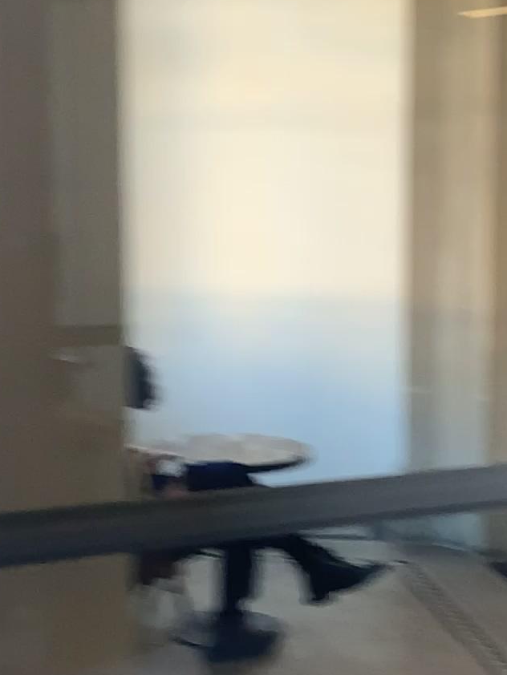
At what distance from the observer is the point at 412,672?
177 inches

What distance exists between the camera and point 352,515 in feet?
7.18

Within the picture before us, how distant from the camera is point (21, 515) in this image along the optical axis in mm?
1996

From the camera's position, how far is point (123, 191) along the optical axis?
2549mm

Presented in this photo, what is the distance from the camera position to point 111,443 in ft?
8.43

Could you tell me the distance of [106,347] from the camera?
254 centimetres

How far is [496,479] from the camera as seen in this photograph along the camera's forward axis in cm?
231
